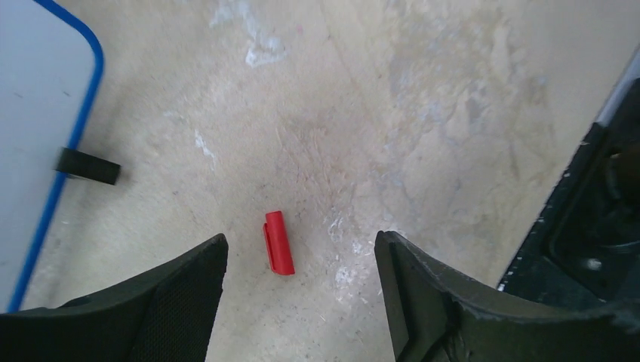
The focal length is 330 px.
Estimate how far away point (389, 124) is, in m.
0.24
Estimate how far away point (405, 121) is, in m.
0.24
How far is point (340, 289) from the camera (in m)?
0.22
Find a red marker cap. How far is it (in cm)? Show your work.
Location: (281, 260)
Edges: (270, 213), (283, 275)
Span in the image = sqrt((283 - 270)^2 + (275 - 213)^2) = 63 px
Real span ≈ 4.0 cm
Distance = focal length * real span / span in the image = 330 * 4.0 / 63 = 21.0 cm
